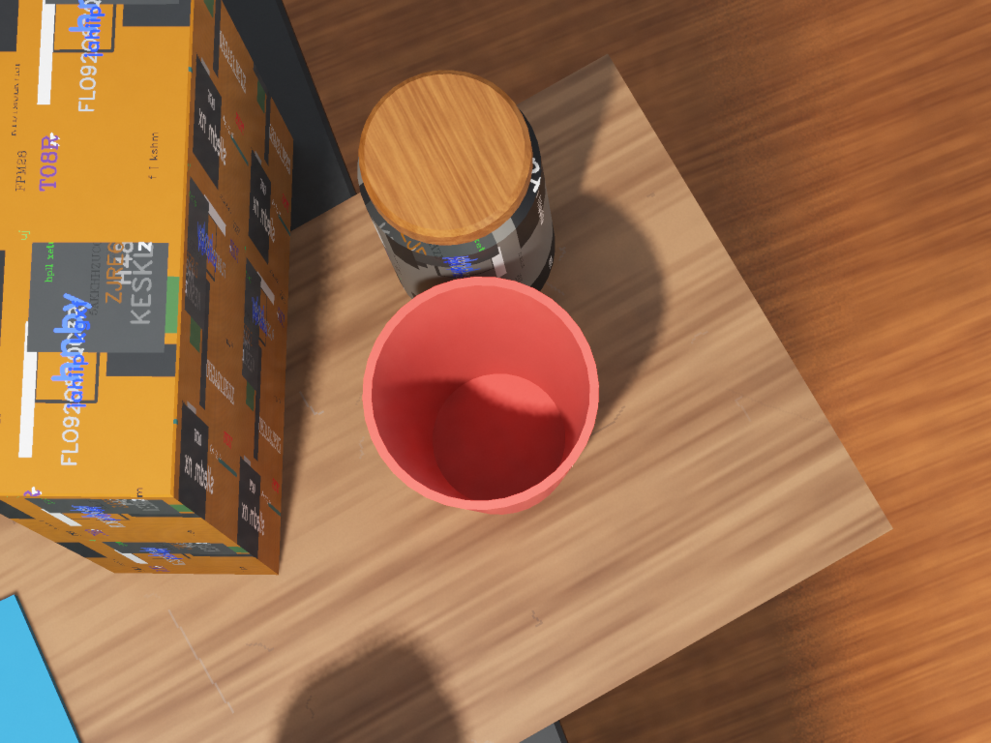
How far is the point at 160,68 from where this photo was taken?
2.549ft

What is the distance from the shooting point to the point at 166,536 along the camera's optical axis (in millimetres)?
848

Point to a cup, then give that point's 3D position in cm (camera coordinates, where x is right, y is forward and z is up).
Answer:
[481,395], at (-0.5, 96.4, -0.9)

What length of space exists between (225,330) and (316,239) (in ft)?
0.491

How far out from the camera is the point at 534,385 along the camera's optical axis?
3.161 feet

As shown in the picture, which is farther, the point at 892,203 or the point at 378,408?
the point at 892,203

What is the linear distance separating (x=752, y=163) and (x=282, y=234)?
0.772 meters

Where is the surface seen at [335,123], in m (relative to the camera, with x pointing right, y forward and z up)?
(-0.106, 1.712, 0.164)

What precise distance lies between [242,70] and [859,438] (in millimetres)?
855

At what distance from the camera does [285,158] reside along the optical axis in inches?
38.13

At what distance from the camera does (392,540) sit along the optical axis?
0.960 meters

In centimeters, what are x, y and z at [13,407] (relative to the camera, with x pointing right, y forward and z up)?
(-14.1, 76.1, -1.1)

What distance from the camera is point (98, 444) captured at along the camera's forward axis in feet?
2.483

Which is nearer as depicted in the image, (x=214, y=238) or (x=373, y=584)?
(x=214, y=238)

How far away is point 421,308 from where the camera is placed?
87.5cm

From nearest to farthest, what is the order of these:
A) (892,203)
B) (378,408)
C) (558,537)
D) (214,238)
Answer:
(214,238)
(378,408)
(558,537)
(892,203)

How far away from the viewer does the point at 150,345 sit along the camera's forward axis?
2.498 ft

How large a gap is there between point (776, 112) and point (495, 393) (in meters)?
0.774
